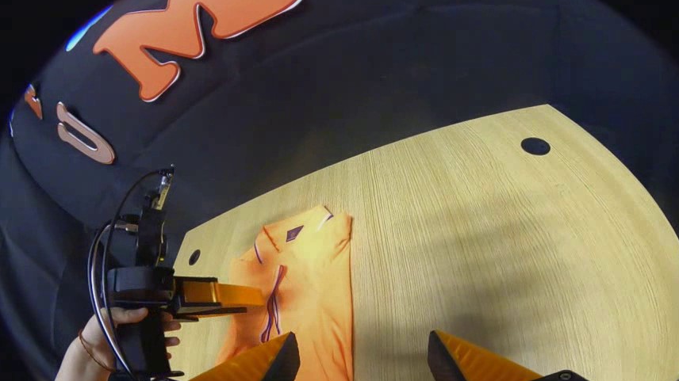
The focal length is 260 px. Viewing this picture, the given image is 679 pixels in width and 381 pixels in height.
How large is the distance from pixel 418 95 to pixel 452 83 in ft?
0.241

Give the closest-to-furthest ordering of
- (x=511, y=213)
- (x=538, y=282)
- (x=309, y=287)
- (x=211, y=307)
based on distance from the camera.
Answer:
(x=538, y=282) < (x=211, y=307) < (x=511, y=213) < (x=309, y=287)

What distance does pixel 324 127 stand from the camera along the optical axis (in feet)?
1.622

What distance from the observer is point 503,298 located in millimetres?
209

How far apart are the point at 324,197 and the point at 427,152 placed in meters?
0.223

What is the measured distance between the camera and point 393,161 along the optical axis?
1.600 ft

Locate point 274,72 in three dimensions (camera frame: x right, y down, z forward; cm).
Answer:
(-11.2, -23.6, 38.9)

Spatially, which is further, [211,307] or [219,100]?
[219,100]

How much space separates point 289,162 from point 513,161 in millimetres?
447

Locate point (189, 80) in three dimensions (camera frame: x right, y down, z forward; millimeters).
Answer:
(-270, -242, 365)

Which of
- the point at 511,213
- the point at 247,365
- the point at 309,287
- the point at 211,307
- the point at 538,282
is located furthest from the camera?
the point at 309,287

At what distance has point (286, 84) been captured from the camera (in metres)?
0.412

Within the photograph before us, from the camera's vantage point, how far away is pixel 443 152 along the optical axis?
1.449 feet

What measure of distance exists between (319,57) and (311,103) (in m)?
0.104

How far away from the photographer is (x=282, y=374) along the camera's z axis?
0.308 ft

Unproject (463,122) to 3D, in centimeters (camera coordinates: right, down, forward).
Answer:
(25.8, -17.6, 48.3)

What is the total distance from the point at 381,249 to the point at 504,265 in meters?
0.170

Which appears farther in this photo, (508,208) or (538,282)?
(508,208)

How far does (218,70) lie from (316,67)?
170mm

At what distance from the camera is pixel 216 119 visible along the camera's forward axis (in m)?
0.447

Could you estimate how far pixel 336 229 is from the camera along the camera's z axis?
404 millimetres

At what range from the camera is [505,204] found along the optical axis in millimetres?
297
